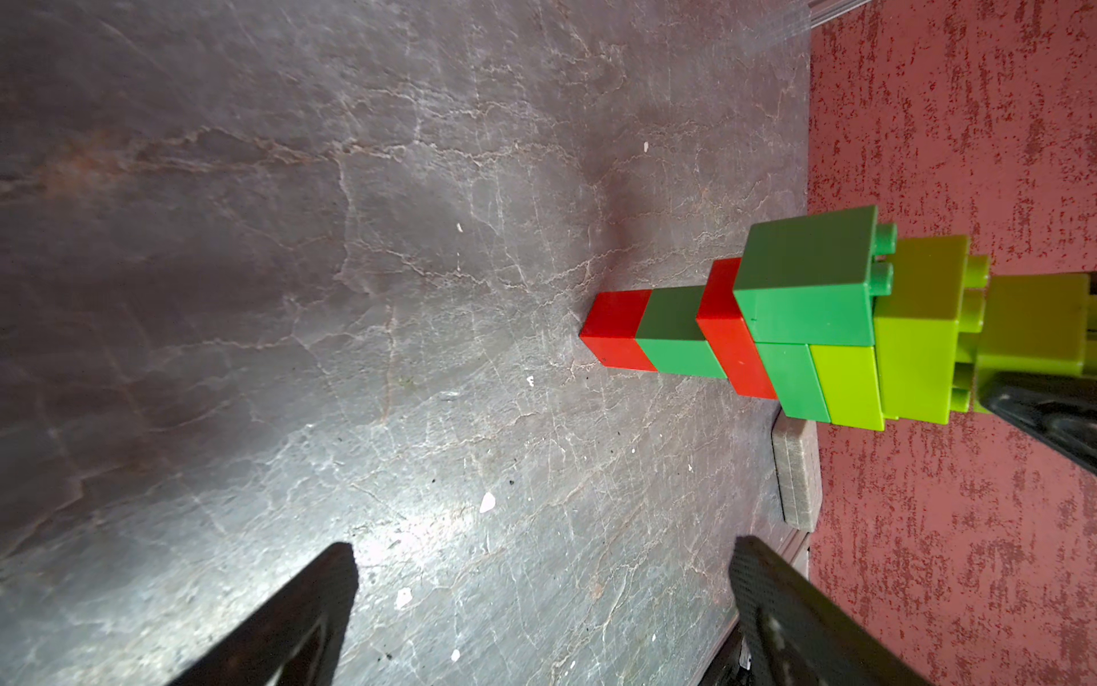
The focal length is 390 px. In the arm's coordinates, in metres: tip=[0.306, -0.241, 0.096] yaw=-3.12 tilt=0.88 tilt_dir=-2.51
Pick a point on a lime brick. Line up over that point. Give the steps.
Lime brick: pixel (843, 365)
Going straight down, the gripper lands at: (398, 474)
Error right in the picture ≈ 0.117 m
Error up in the picture ≈ 0.040 m
Picture right, in the arm's axes = (cos(yaw), sin(yaw)) = (cos(-3.12), sin(-3.12)) = (-1.000, -0.022)
Picture up, in the arm's axes = (-sin(yaw), cos(yaw)) = (0.022, -1.000)
Move = error right × picture right + error up × picture up = 0.117 × (-1.000, -0.022) + 0.040 × (0.022, -1.000) = (-0.116, -0.043) m
Target = tip + move = (0.306, -0.241) + (-0.116, -0.043) = (0.190, -0.284) m
Length of the move = √((-0.116)² + (-0.043)²) = 0.124 m
Lined up already (within 0.02 m)? 0.124 ≥ 0.02, so no
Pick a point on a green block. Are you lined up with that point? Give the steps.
Green block: pixel (809, 282)
Going straight down, the gripper lands at: (398, 474)
Error right in the picture ≈ 0.084 m
Error up in the picture ≈ 0.068 m
Picture right, in the arm's axes = (cos(yaw), sin(yaw)) = (cos(-3.12), sin(-3.12)) = (-1.000, -0.022)
Picture up, in the arm's axes = (-sin(yaw), cos(yaw)) = (0.022, -1.000)
Move = error right × picture right + error up × picture up = 0.084 × (-1.000, -0.022) + 0.068 × (0.022, -1.000) = (-0.083, -0.070) m
Target = tip + move = (0.306, -0.241) + (-0.083, -0.070) = (0.223, -0.311) m
Length of the move = √((-0.083)² + (-0.070)²) = 0.109 m
Lined up (within 0.02 m)? 0.109 ≥ 0.02, so no
